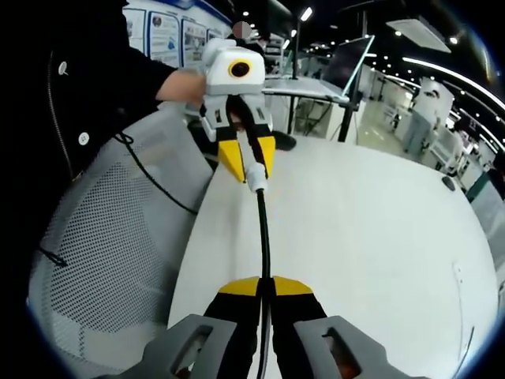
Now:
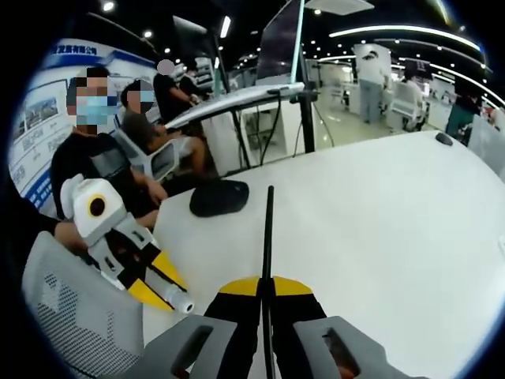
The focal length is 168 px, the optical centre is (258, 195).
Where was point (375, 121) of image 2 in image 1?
[412, 154]
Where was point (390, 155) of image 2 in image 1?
[391, 166]
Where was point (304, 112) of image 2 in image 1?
[346, 117]
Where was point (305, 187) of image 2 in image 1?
[326, 155]
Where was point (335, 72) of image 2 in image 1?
[397, 93]
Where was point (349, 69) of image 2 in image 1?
[411, 96]
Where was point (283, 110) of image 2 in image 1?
[334, 107]
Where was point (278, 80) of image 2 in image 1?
[334, 90]
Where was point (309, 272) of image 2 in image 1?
[314, 185]
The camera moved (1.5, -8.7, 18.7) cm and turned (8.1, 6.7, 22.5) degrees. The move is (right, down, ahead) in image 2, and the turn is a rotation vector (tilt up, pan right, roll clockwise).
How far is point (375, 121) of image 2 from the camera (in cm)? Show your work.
In image 1: (412, 154)
Lens distortion: too large to triangulate
Depth by eye ≈ 222.3 cm
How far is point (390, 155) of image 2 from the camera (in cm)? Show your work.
In image 1: (391, 166)
Lens distortion: too large to triangulate
Depth by eye ≈ 30.0 cm
